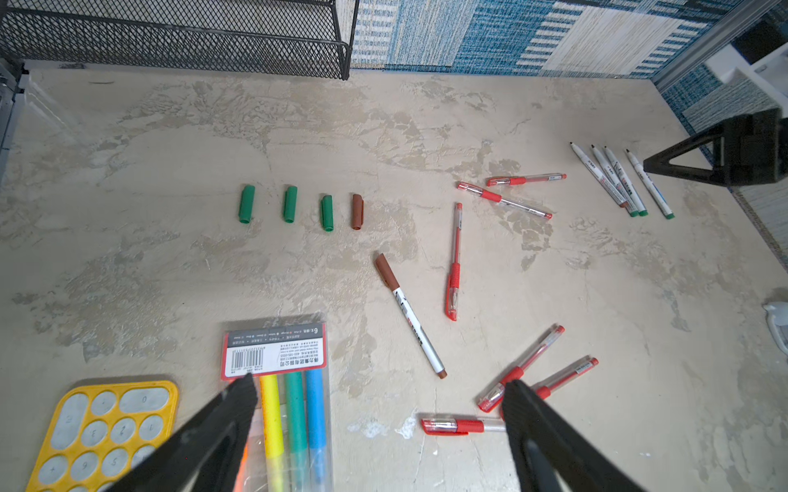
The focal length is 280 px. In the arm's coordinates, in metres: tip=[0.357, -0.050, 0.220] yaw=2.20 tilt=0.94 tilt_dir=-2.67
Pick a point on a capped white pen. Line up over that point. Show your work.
Capped white pen: pixel (411, 317)
Where the gripper would land: (339, 386)
Offset right in the picture ≈ 0.074 m
Offset up in the picture ≈ 0.065 m
Picture right, in the arm's axes = (cos(yaw), sin(yaw)) = (cos(2.20), sin(2.20)) = (-0.589, 0.808)
Picture up, in the arm's axes = (-sin(yaw), cos(yaw)) = (-0.808, -0.589)
Move = offset right × picture right + offset up × picture up = 0.074 × (-0.589, 0.808) + 0.065 × (-0.808, -0.589) = (-0.096, 0.022) m
New position = tip + move = (0.357, -0.050) + (-0.096, 0.022) = (0.261, -0.028) m
Length of the move = √((-0.096)² + 0.022²) = 0.098 m
Lined up before moving (within 0.02 m)? 0.098 ≥ 0.02, so no
